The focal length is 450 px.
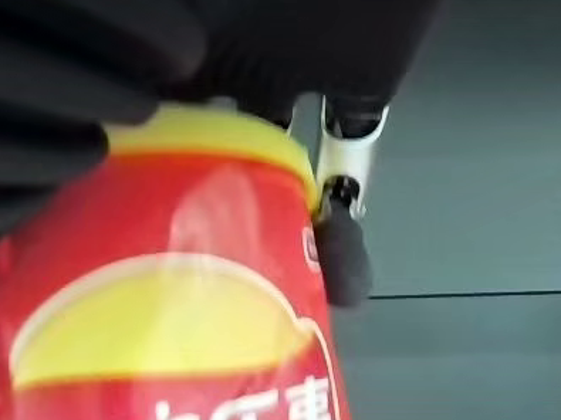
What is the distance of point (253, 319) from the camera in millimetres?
72

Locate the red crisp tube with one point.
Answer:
(172, 372)

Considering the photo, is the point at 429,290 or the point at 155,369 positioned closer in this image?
the point at 155,369

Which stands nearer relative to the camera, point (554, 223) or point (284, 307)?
point (284, 307)

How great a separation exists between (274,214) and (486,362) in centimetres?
28.1

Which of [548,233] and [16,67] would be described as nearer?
[16,67]

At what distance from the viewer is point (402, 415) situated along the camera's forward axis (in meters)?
0.298

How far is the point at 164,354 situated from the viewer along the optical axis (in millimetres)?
64

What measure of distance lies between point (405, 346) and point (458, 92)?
0.191 meters

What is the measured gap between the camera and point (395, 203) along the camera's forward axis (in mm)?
336

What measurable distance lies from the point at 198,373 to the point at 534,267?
314 millimetres

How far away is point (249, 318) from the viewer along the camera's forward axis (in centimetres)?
7.1

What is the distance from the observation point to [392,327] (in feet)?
1.028

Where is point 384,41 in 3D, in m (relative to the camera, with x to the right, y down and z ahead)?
(0.016, -0.026, 0.074)

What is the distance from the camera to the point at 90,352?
64mm

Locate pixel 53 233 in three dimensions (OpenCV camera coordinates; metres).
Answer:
(-0.037, 0.004, 0.070)

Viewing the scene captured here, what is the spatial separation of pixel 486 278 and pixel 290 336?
0.282 metres

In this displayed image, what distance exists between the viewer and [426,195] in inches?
13.21
